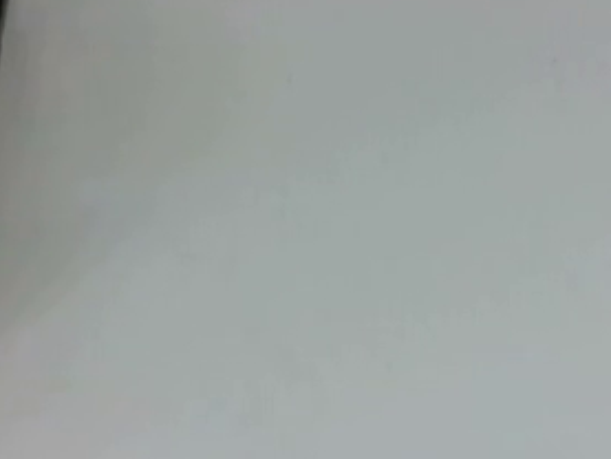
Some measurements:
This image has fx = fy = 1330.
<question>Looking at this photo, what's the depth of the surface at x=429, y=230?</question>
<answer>41.1 cm</answer>
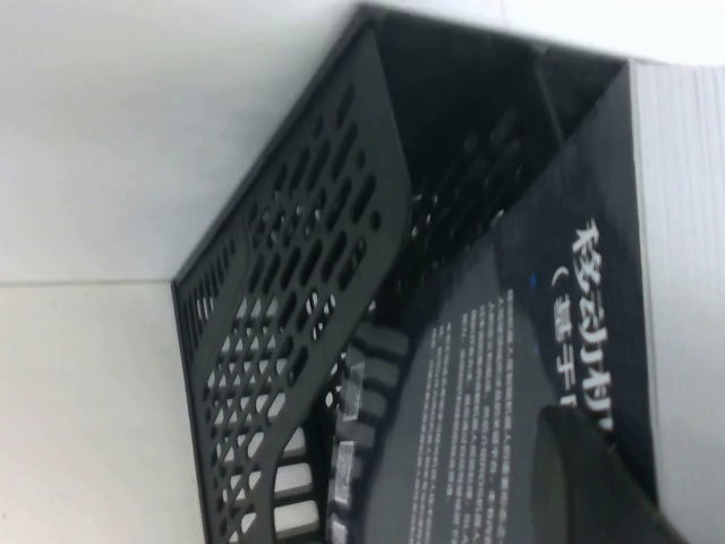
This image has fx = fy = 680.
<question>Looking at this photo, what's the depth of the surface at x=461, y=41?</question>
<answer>27.8 cm</answer>
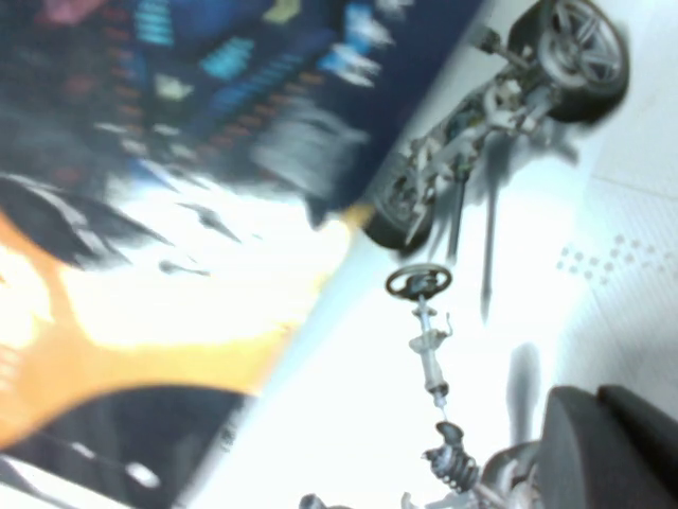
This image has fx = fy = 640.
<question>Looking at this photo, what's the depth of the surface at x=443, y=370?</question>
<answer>13.7 cm</answer>
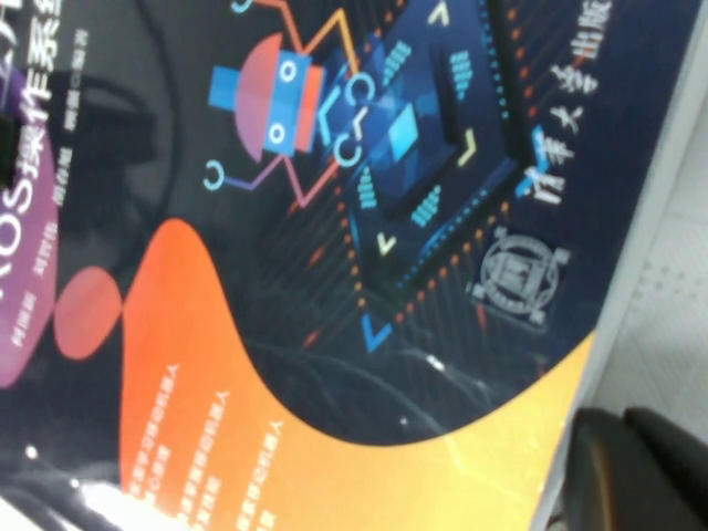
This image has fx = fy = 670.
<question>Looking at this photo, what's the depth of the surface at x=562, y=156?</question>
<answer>11.2 cm</answer>
